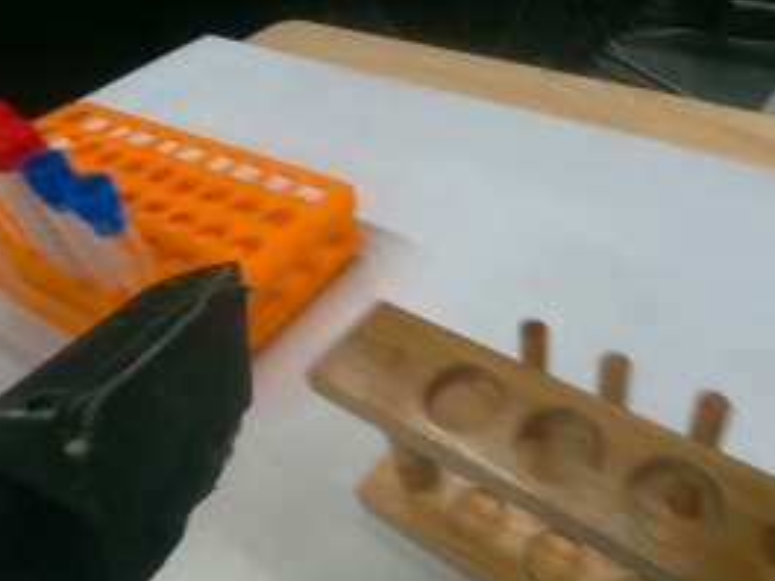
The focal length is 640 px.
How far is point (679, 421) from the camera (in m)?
0.260
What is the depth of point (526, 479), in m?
0.155
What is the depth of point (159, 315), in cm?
6.9
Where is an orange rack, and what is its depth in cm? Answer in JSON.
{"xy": [224, 203], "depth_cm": 31.9}
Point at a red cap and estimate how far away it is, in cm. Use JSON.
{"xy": [7, 139], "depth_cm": 22.7}
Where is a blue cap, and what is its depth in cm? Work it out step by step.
Position in the image: (95, 201)
Endpoints: (82, 176), (111, 234)
Span in the image = sqrt((111 - 82)**2 + (234 - 176)**2) = 65 px
Physical span ~ 2.2 cm
Distance = focal length * physical span / span in the image = 640 * 2.2 / 65 = 21.7 cm
